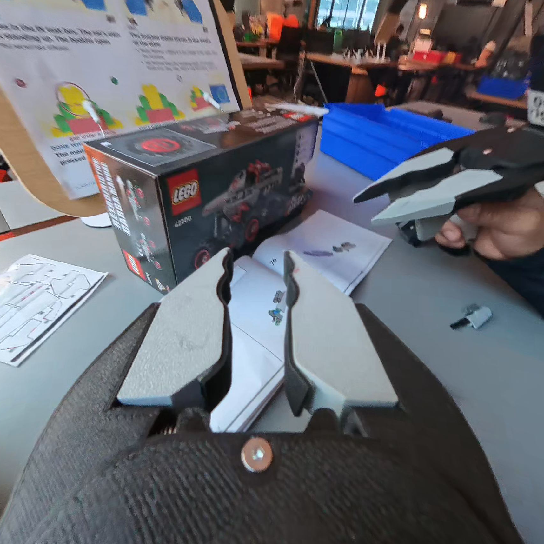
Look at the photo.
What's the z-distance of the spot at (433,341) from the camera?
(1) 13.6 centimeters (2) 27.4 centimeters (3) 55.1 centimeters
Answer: 2
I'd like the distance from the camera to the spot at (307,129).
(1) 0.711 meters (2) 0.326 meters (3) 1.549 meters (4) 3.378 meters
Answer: 2
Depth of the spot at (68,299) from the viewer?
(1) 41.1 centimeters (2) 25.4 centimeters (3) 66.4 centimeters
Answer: 2
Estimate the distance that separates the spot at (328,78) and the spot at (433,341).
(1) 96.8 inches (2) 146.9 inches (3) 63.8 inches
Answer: 2
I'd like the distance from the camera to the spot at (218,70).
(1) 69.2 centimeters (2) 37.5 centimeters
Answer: 2
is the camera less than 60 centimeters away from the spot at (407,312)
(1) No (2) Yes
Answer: 2
